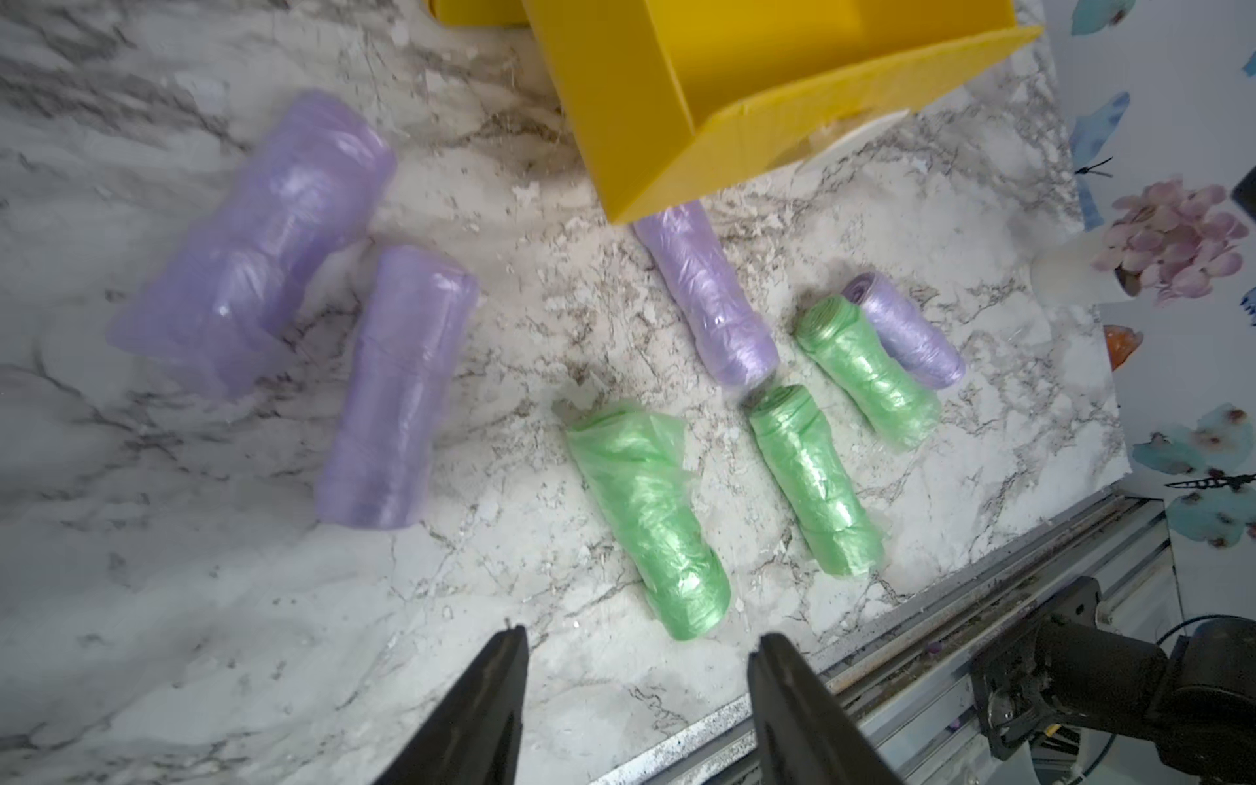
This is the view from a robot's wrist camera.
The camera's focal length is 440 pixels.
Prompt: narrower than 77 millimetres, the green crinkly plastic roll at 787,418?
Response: Yes

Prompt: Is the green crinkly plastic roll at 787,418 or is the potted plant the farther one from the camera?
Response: potted plant

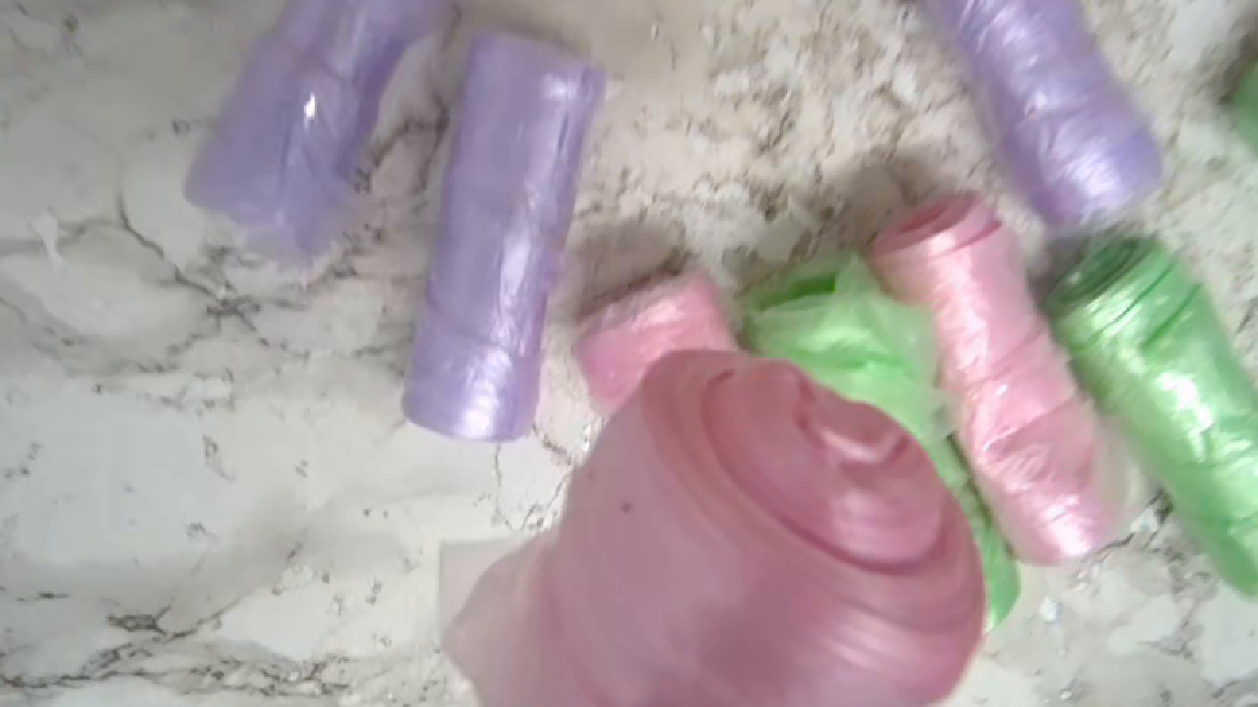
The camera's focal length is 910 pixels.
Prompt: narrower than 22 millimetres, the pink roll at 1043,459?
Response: No

